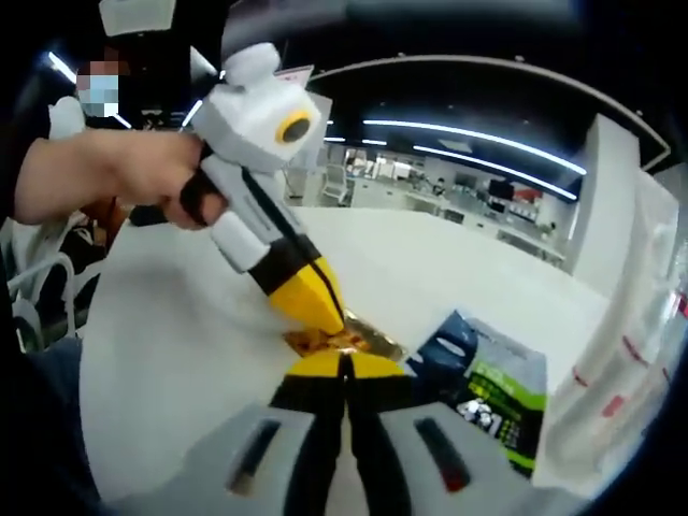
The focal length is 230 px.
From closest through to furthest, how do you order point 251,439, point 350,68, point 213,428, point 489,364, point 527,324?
point 251,439, point 213,428, point 489,364, point 527,324, point 350,68

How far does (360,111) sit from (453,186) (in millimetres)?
2824

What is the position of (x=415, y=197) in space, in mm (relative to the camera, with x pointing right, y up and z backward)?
(913, 729, -2693)

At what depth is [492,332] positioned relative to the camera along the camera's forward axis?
18.2 centimetres

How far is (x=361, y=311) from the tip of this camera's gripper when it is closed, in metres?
0.07

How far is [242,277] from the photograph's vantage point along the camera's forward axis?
0.683 feet

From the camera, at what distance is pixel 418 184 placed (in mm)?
4739

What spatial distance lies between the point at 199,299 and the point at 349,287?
14.7 cm

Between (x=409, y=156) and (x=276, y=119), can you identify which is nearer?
(x=276, y=119)

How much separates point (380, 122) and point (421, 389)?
18.387 feet

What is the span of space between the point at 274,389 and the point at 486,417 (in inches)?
5.09

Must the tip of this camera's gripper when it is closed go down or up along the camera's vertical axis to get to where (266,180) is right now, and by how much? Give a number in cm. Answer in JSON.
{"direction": "up", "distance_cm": 11.3}

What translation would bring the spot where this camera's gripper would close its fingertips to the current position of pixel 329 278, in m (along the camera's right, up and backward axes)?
(-0.020, 0.040, -0.020)

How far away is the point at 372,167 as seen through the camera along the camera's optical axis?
4.92 m

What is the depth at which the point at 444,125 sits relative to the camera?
12.783ft

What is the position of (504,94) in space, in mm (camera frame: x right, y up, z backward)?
(2258, 2252, -1916)

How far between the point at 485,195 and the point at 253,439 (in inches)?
221.74

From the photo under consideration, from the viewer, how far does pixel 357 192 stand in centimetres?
302.0

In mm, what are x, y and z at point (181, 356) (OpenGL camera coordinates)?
(-102, -64, -104)

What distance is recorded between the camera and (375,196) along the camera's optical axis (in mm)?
2833

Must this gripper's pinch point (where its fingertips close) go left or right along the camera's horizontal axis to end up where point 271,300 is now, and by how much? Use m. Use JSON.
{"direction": "left", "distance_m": 0.054}

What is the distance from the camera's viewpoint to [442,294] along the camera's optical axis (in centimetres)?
25.6

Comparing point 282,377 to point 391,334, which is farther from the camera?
point 391,334

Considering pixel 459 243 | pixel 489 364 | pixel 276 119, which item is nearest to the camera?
pixel 276 119

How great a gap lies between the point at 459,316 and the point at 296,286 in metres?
0.16

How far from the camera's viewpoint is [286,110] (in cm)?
11.1

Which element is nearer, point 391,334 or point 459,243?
point 391,334
